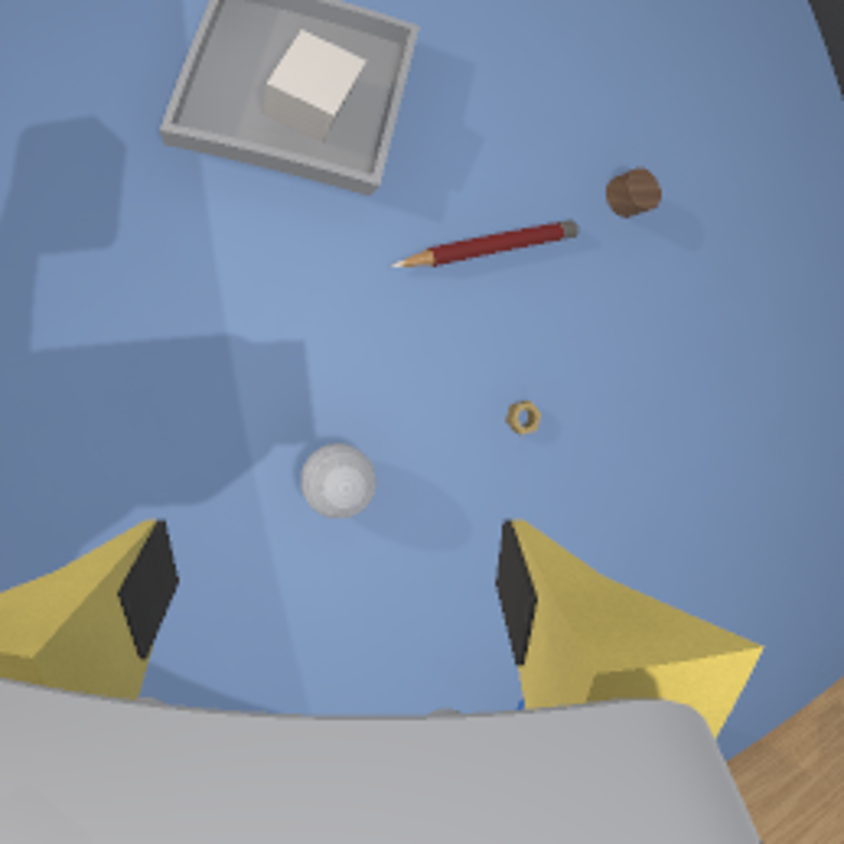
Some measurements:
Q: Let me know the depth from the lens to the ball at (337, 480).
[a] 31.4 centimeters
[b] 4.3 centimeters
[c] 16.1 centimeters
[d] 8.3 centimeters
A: a
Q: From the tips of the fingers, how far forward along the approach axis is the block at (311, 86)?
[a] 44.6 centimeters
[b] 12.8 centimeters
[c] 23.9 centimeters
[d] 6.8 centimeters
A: c
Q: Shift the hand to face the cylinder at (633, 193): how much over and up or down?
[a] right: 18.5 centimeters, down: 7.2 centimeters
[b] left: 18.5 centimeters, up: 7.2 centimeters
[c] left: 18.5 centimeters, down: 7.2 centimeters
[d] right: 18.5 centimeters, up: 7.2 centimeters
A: d
